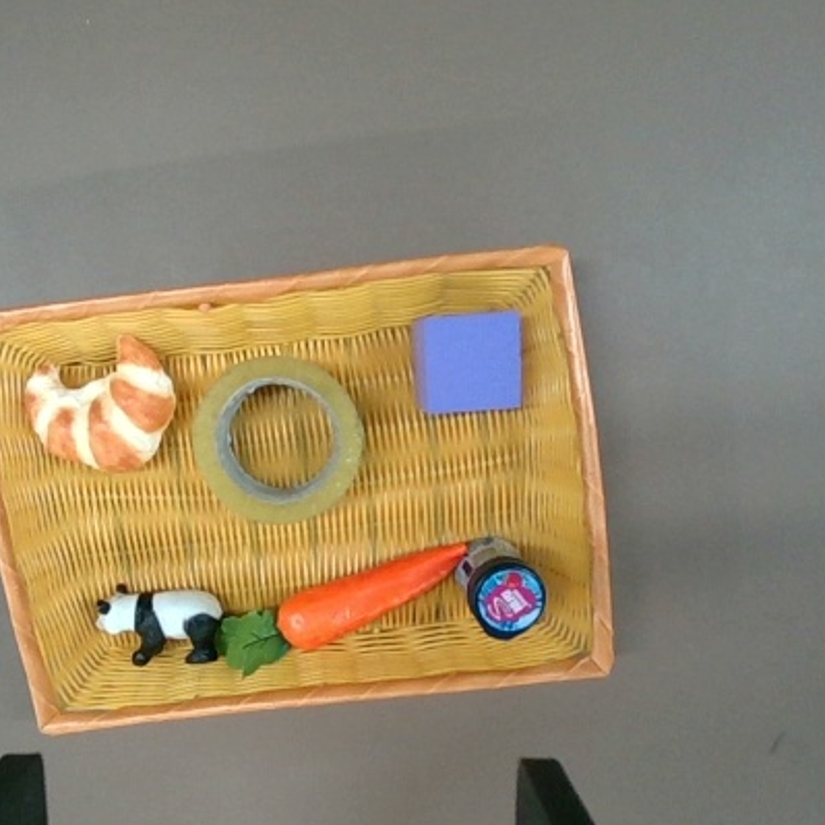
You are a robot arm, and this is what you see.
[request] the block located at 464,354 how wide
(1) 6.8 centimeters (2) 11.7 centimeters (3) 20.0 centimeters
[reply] 1
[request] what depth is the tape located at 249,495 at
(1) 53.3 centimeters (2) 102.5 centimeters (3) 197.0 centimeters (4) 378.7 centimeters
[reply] 1
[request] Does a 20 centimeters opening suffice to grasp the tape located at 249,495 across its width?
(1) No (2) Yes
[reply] 2
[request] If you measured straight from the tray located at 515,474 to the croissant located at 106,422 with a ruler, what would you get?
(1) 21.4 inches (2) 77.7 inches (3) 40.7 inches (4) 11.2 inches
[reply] 4
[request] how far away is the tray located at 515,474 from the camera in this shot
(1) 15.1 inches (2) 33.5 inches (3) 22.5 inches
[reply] 3
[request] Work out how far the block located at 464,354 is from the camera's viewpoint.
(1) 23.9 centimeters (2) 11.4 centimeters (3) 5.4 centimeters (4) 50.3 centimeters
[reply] 4
